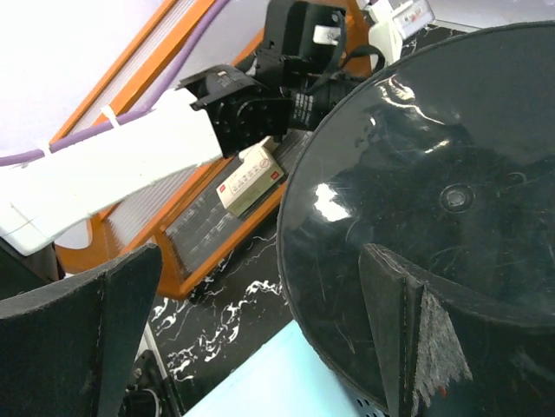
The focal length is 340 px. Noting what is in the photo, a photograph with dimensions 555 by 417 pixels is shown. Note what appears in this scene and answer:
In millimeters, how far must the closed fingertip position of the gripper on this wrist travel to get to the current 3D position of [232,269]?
433

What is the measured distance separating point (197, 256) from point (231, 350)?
0.184m

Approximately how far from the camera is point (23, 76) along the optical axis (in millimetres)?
473

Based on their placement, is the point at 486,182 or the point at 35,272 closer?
the point at 486,182

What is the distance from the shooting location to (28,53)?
46.2 centimetres

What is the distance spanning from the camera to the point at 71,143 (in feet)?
0.847

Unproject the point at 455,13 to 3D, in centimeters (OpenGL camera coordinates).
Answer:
(26.6, 29.7, -50.5)

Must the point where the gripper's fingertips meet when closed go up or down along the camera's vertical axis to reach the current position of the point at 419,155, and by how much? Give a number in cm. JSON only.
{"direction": "up", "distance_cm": 4.7}

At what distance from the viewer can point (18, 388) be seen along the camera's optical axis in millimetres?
65

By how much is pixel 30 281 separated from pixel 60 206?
62 mm

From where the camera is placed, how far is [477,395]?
2.73 inches

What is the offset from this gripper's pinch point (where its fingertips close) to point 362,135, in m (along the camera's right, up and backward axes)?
(0.057, 0.061, -0.046)

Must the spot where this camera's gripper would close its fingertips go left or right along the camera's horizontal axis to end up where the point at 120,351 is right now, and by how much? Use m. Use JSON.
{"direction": "left", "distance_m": 0.042}

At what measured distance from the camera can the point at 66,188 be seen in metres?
0.255

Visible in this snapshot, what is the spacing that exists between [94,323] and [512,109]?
19.1cm

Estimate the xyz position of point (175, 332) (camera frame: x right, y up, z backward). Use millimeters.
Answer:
(-177, -208, -587)

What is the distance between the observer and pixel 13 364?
0.063m

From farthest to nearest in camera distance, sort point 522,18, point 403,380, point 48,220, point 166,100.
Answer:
point 522,18 → point 166,100 → point 48,220 → point 403,380

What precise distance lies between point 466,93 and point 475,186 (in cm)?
4.7

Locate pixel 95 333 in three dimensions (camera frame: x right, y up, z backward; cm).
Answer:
(-5.0, -3.3, -9.2)

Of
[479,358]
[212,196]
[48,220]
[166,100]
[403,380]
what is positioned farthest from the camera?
[212,196]

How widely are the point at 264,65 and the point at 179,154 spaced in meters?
0.118

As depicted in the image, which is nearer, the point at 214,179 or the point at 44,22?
the point at 44,22

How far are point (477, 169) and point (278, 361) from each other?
287mm

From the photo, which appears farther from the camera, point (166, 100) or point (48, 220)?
point (166, 100)

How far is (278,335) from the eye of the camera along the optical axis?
379mm

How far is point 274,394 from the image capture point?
35.5 centimetres
